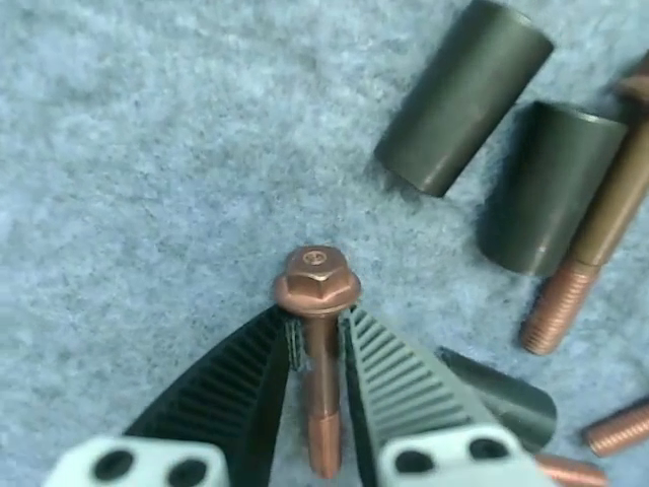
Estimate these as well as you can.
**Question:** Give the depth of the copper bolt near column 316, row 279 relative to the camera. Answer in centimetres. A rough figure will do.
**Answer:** 10

